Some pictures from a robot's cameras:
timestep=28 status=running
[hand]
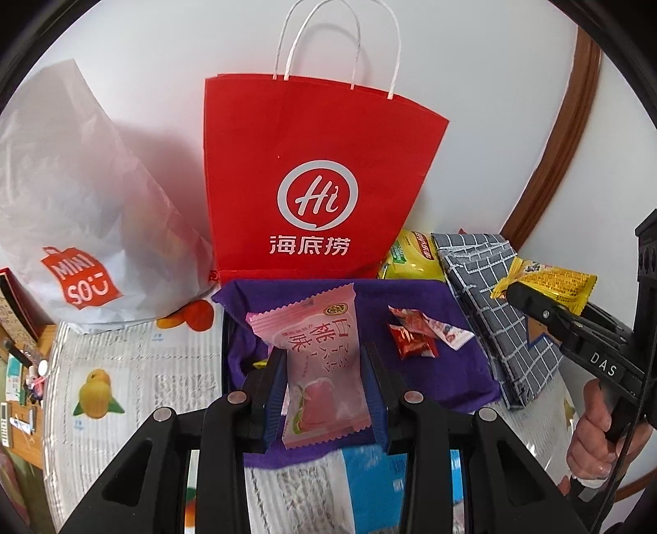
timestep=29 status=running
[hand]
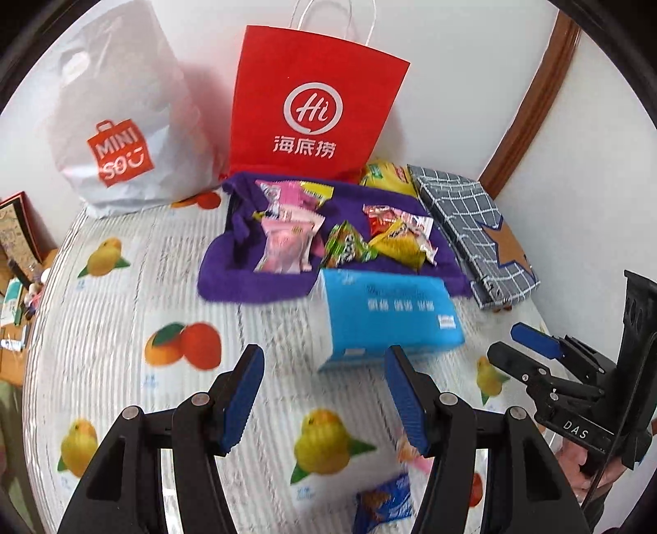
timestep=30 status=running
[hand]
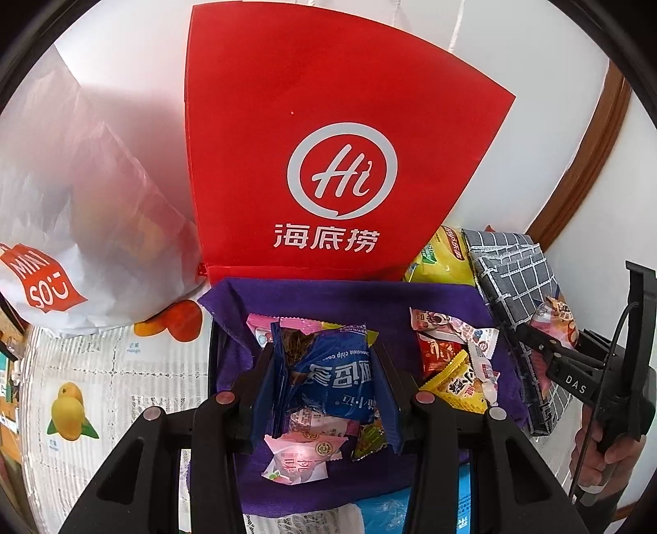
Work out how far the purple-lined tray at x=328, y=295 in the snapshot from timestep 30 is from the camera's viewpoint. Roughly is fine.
27 cm.
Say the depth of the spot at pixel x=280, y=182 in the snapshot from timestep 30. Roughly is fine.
17 cm.
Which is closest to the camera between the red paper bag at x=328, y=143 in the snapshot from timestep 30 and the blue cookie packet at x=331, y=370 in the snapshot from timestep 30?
I'd say the blue cookie packet.
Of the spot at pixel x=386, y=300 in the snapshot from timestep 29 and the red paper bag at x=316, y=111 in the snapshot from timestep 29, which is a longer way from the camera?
The red paper bag at x=316, y=111 in the snapshot from timestep 29 lies farther out.
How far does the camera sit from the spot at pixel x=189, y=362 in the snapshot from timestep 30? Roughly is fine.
It's roughly 21 cm from the lens.
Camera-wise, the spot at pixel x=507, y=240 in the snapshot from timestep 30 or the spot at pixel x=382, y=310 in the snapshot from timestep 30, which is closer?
That would be the spot at pixel x=382, y=310 in the snapshot from timestep 30.
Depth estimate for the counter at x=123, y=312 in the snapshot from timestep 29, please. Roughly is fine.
Somewhere near 21 cm.
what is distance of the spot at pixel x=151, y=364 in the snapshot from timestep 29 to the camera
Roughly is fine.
Its depth is about 19 cm.
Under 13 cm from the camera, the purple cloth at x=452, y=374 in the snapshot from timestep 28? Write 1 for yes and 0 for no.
0
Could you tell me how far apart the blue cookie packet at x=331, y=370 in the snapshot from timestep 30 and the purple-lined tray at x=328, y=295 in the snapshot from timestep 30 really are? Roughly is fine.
Estimated: 17 cm.
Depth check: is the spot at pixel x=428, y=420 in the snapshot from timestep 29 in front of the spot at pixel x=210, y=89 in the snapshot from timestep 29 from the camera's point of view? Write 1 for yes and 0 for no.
1
